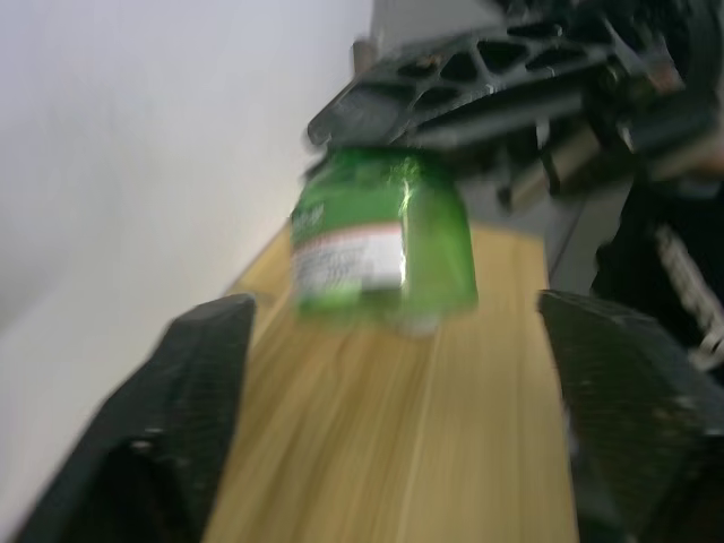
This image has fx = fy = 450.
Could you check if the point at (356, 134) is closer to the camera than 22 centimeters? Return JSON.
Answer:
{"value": true}
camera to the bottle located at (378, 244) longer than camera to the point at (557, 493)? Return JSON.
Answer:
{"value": false}
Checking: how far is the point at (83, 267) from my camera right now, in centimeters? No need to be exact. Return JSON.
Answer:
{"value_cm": 24}
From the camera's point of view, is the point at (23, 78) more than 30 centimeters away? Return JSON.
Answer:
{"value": false}
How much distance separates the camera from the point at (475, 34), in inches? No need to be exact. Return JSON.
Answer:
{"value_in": 4}
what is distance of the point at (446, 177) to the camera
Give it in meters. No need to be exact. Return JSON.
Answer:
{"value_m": 0.10}
